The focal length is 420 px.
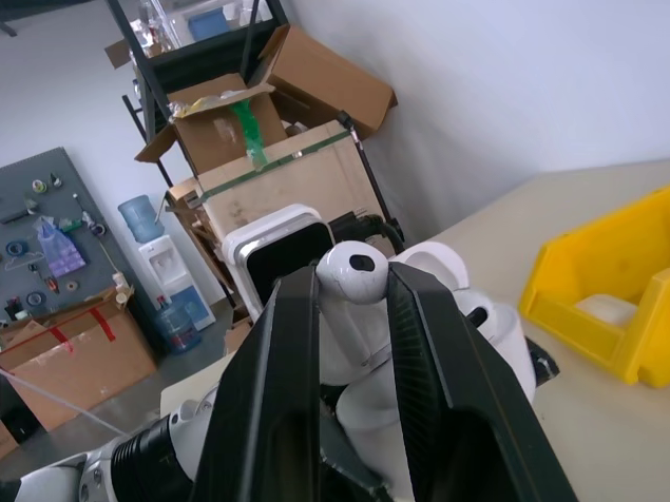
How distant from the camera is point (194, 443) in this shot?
0.810ft

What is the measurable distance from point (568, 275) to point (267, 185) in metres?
0.75

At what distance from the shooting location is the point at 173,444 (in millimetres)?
245

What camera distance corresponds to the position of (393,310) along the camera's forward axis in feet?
0.30

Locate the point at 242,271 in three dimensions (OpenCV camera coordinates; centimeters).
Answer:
(-4.3, 0.9, 19.1)

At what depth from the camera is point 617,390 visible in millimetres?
286

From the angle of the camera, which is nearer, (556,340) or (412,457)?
(412,457)

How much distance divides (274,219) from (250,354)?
0.444ft

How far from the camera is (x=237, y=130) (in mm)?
1005

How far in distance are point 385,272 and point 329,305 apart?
20mm

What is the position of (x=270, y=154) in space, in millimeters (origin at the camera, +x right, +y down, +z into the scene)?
(-155, -233, 1002)

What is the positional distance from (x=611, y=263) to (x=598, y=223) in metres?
0.04

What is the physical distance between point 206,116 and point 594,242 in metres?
0.86

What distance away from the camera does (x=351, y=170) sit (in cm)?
109.5

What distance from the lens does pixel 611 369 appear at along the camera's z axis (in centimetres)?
29.2

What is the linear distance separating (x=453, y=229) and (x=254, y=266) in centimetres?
65.1

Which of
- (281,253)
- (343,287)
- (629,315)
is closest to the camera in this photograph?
(343,287)

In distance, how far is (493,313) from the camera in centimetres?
10.9

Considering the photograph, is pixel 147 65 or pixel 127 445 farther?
pixel 147 65

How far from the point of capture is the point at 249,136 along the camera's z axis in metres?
1.00

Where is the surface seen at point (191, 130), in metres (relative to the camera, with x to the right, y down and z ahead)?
(-0.336, -0.283, 0.967)

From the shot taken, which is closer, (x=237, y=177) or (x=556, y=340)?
(x=556, y=340)

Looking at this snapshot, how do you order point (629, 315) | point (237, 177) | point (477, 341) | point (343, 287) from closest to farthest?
point (477, 341) < point (343, 287) < point (629, 315) < point (237, 177)
